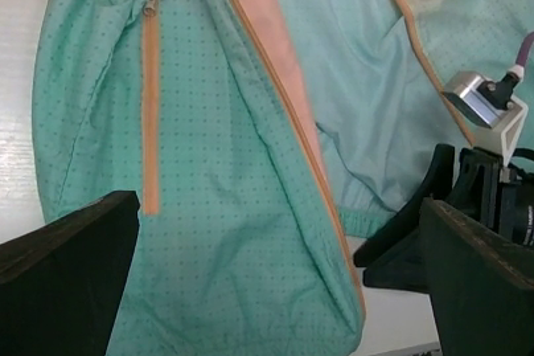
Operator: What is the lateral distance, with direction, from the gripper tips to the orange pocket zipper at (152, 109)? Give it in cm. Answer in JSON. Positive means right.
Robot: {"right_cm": -9.2}
